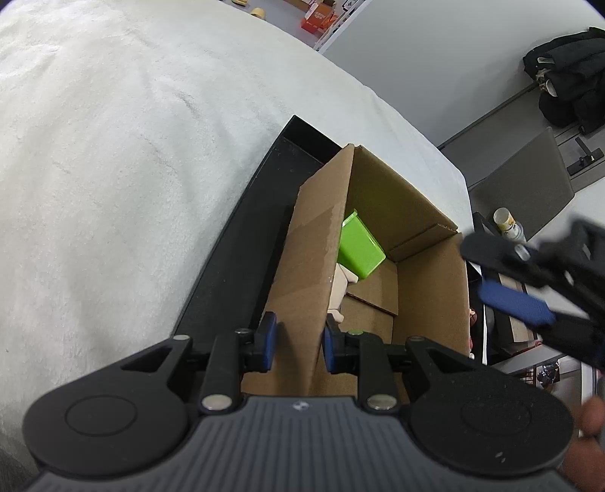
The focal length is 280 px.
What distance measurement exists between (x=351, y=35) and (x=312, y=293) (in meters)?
1.405

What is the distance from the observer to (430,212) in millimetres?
235

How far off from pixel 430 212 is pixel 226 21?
0.439m

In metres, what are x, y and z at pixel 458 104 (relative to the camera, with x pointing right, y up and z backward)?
(0.833, 0.786, -1.170)

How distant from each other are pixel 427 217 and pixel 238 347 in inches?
8.39

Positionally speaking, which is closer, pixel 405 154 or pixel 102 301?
pixel 102 301

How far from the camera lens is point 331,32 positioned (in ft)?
3.696

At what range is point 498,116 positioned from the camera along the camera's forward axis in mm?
1084

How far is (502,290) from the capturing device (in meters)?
0.131

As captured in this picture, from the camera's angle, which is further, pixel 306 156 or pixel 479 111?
pixel 479 111

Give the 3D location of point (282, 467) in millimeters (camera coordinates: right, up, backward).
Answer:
(-3, -37, -39)

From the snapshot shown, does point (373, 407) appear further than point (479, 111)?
No

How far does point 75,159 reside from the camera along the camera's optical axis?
159 mm

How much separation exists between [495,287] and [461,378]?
0.102m

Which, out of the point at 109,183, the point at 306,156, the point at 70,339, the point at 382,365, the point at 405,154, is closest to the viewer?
the point at 382,365

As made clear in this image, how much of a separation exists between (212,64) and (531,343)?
0.769 metres

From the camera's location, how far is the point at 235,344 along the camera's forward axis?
0.303 ft

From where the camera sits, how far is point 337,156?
0.202 metres

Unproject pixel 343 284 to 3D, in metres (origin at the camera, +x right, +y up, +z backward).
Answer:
(0.030, -0.022, -0.197)

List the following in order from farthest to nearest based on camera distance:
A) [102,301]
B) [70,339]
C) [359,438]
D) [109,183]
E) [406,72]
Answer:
1. [406,72]
2. [109,183]
3. [102,301]
4. [70,339]
5. [359,438]

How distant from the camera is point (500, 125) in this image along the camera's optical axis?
105.4 centimetres

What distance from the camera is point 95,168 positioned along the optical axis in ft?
0.553

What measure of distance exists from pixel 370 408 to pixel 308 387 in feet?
0.183
